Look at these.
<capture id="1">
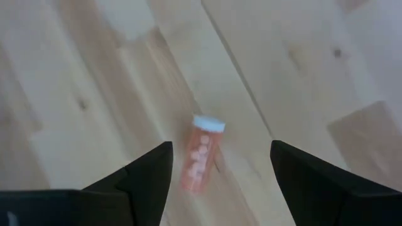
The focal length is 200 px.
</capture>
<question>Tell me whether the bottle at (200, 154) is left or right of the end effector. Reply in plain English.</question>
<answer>The answer is left.</answer>
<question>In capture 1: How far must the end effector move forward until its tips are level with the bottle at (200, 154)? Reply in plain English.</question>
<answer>Close to 6.6cm.</answer>
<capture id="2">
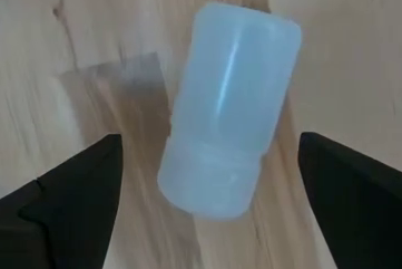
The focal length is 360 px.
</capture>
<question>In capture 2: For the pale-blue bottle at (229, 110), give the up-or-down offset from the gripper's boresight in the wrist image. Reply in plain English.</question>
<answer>It's 1.2cm up.</answer>
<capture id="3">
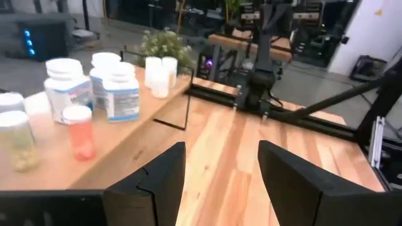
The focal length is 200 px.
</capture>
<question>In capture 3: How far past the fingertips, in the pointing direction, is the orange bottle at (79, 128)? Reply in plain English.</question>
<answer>Approx. 10.2cm.</answer>
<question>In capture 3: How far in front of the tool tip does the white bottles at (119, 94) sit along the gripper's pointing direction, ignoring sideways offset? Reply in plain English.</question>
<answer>About 18.7cm along the axis.</answer>
